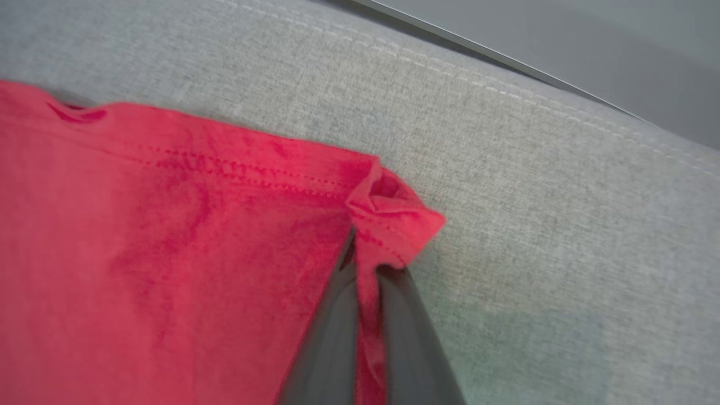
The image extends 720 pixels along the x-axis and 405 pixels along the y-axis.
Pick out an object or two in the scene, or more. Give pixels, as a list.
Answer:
- red hem (394, 213)

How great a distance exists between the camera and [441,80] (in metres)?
0.11

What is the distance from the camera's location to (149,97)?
0.12m

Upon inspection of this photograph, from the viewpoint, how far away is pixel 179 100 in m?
0.12
